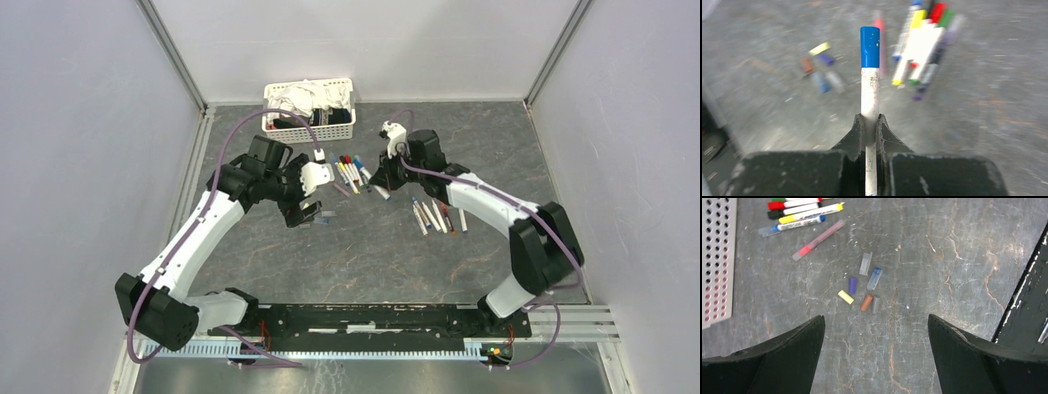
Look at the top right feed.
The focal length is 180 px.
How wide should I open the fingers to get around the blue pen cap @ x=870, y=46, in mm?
14 mm
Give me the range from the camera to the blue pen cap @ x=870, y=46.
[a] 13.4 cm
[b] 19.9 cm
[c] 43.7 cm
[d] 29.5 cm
a
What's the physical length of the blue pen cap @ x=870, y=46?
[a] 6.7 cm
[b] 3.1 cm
b
